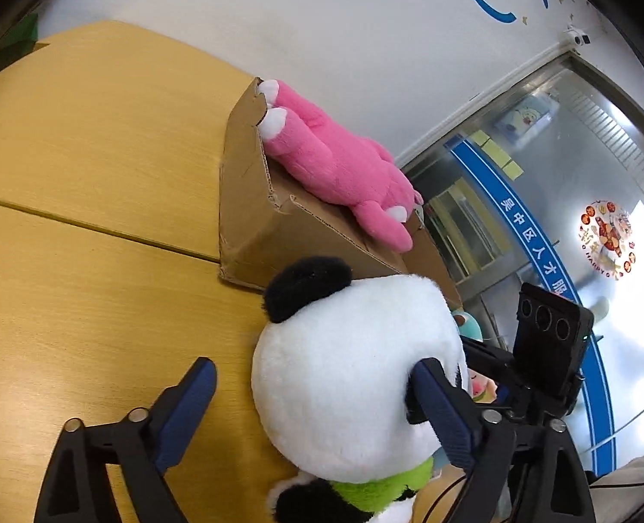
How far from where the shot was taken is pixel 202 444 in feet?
0.394

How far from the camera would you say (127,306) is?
0.135m

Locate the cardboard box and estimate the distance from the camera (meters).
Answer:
(249, 212), 0.186 meters

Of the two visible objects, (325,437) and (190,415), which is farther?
(325,437)

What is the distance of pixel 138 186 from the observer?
189 millimetres

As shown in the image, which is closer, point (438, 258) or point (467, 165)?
point (438, 258)

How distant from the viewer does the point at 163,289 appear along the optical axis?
0.163 m

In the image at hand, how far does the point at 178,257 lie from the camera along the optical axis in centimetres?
18.7

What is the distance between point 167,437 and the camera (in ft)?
0.197

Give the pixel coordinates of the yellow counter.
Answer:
(82, 161)

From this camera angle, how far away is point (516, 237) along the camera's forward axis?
83.0 cm

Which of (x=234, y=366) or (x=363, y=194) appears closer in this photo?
(x=234, y=366)

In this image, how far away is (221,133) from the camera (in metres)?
0.341

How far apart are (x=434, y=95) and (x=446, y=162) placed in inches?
13.14

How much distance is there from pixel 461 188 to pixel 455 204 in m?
0.082

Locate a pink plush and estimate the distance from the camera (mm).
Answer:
(332,161), 372 mm

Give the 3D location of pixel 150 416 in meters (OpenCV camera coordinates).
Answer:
(-0.058, 0.051, 0.064)

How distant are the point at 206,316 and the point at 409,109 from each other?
1.198 meters

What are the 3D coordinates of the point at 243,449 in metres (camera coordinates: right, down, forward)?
(-0.051, 0.121, 0.136)

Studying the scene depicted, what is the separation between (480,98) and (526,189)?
50.6cm
